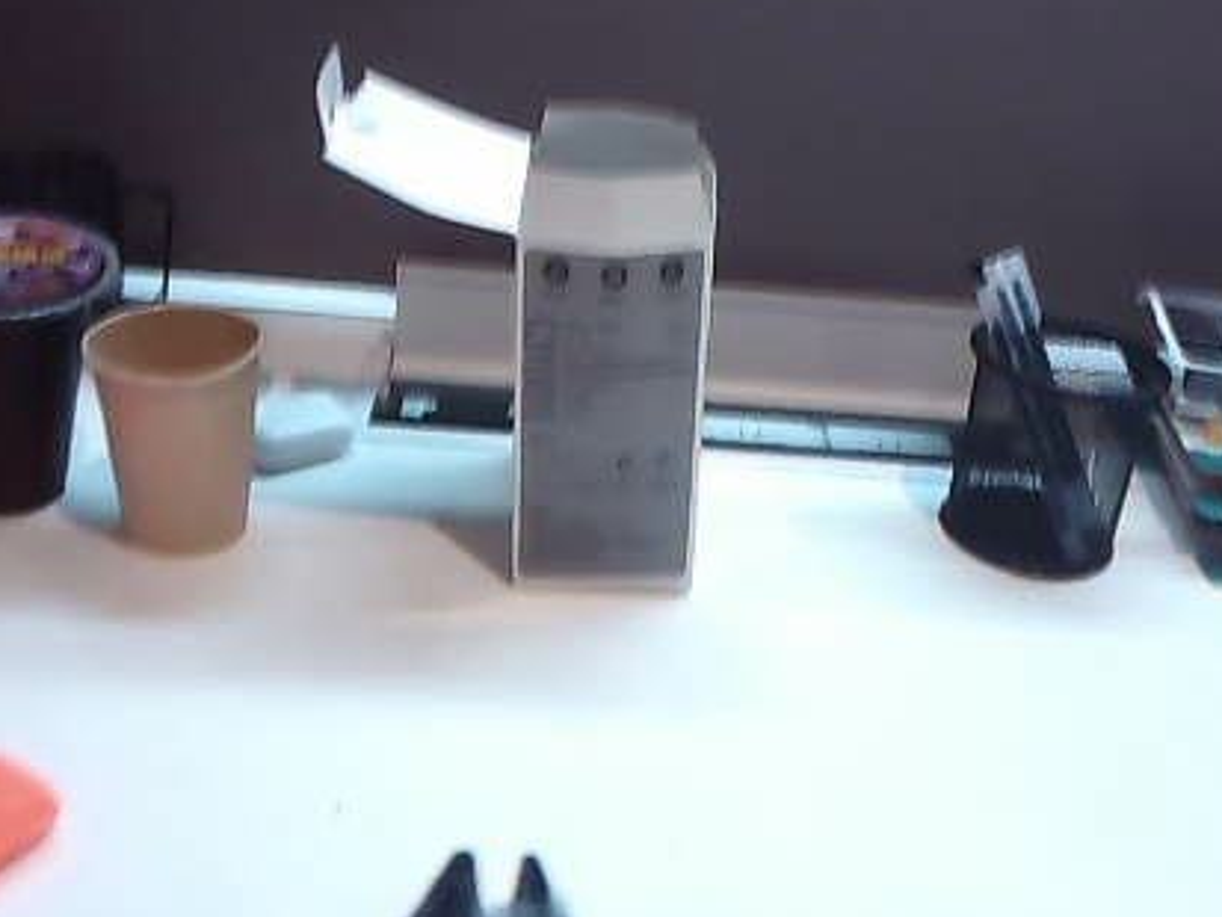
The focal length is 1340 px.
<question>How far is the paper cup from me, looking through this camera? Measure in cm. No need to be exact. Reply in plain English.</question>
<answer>The paper cup sits about 56 cm away.</answer>
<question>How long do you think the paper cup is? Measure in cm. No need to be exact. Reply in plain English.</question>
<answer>I'd guess 11 cm.</answer>
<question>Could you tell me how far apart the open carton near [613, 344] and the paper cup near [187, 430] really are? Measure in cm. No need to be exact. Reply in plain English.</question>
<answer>My estimate is 18 cm.</answer>
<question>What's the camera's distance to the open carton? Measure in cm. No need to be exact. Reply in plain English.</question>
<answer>Somewhere near 54 cm.</answer>
